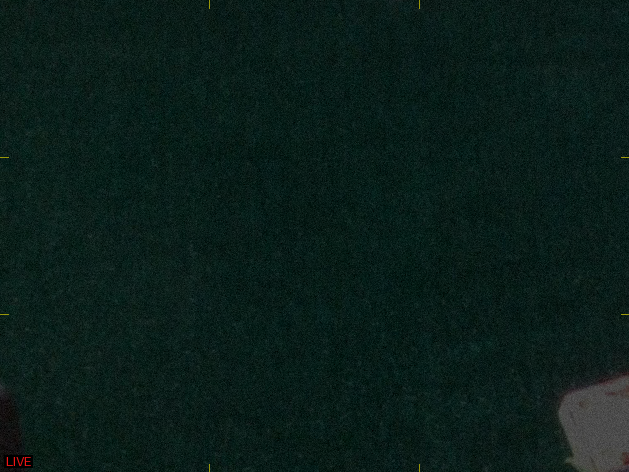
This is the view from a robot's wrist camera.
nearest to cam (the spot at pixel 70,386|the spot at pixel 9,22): The spot at pixel 70,386.
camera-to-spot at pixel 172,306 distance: 389 millimetres.
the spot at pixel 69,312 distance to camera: 389 millimetres.
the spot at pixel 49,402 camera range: 373 millimetres.
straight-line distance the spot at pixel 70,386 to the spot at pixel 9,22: 176 millimetres.
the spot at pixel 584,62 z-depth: 439 millimetres.
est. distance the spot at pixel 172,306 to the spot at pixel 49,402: 54 millimetres.
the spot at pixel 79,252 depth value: 401 millimetres.
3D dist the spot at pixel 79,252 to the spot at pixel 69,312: 25 millimetres.
